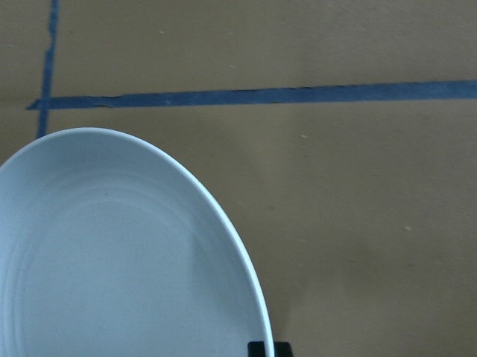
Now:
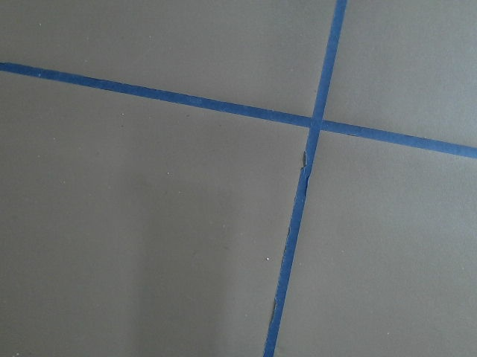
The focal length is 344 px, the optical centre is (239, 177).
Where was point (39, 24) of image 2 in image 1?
[161, 32]
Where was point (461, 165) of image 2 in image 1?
out of view
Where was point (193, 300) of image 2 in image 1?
out of view
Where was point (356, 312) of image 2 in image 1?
out of view
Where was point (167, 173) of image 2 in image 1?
[403, 227]
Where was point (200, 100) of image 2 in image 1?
[445, 87]
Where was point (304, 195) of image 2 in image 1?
out of view
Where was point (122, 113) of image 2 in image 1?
[303, 135]
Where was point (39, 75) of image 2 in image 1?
[168, 103]
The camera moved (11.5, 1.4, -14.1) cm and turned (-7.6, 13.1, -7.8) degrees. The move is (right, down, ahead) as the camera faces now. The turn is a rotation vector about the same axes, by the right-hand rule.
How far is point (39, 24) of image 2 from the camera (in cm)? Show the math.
In image 1: (161, 32)
Lens distortion: small
Corrected for the turn = (161, 32) rotated by (7.6, -13.1, 7.8) degrees = (91, -57)
Disparity in y = -57 − 24 = -81 px
Pixels from centre = -57 − 177 = -234 px
Depth = (focal length × move down − pixels from centre × move ahead) / disparity = (344 × 1.4 − (-234) × (-14.1)) / (-81) = (481.6 − 3299.4) / (-81) = -2817.8 / (-81) = 34.8 cm
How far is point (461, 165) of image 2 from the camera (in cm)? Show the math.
In image 1: out of view, so can't triangulate
Depth by eye ≈ 33.0 cm
